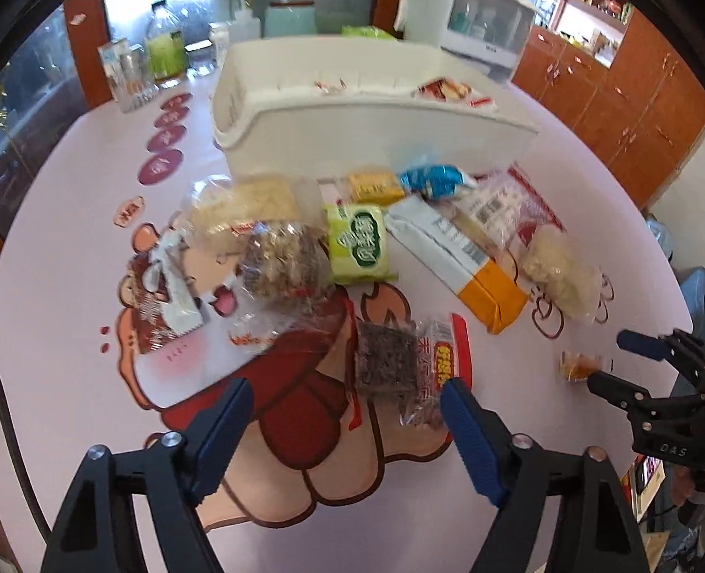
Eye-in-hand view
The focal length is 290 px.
Q1. Judging by depth only, is pixel 265,173 nearer to the viewer than pixel 217,524? True or false?
A1. False

Q2. What's the camera depth reading for pixel 309,467 (inches)? Digits only.
A2. 5.4

Q3. I need the actual distance from pixel 484,322 to pixel 403,451, not the on-screen one. (in inches) Digits only.
A3. 4.2

Q4. Distance between pixel 309,467 and pixel 421,450 please
(in inches) Digits only.
A4. 2.6

Q5. Tell me how far into the scene pixel 421,450 sits, measured from the camera. (in inches) Digits only.
A5. 5.9

Q6. Find the distance between pixel 340,513 and the camera. (in inches) Digits only.
A6. 5.0

Q7. Find the distance between pixel 403,451 and the camera. (in inches) Digits only.
A7. 5.8

Q8. How far is pixel 265,173 located from pixel 217,524 (inches)? Digits only.
A8. 9.8

